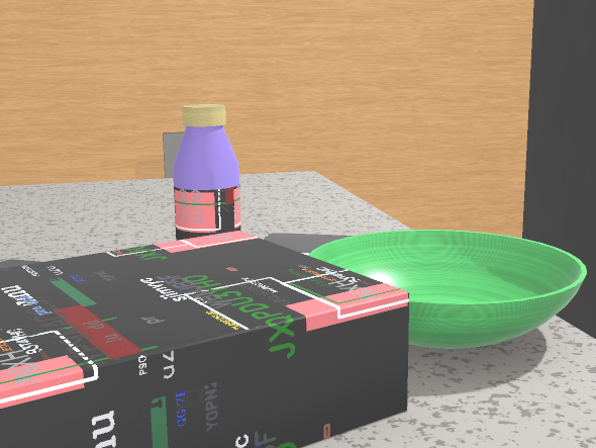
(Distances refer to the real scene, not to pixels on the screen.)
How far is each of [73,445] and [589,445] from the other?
225mm

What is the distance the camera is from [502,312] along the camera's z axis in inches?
16.81

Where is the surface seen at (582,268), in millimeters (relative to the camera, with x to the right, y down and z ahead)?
(172, 27, 484)

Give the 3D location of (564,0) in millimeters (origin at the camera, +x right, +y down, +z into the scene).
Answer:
(368, -309, 1106)

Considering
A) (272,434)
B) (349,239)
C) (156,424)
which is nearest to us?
(156,424)

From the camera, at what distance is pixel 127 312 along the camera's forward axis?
358 millimetres

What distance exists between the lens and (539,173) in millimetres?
1198

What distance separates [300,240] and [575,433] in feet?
1.217

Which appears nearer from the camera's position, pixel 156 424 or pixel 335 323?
pixel 156 424

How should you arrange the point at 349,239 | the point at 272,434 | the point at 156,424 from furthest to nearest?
1. the point at 349,239
2. the point at 272,434
3. the point at 156,424

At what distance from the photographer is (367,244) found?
1.884 ft

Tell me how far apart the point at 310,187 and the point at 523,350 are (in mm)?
568

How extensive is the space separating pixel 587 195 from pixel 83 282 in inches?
33.21

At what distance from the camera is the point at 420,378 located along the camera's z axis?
0.436 metres

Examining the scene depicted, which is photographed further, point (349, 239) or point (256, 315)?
point (349, 239)

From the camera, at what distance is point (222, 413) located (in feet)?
1.098

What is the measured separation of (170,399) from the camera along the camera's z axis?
319 mm

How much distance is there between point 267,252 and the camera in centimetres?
45.9

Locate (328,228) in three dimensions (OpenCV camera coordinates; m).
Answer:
(0.030, 0.004, 0.793)

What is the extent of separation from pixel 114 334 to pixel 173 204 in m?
0.595

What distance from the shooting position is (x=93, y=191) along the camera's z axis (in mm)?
1008

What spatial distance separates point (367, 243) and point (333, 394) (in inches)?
8.63

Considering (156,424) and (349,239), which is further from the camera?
(349,239)
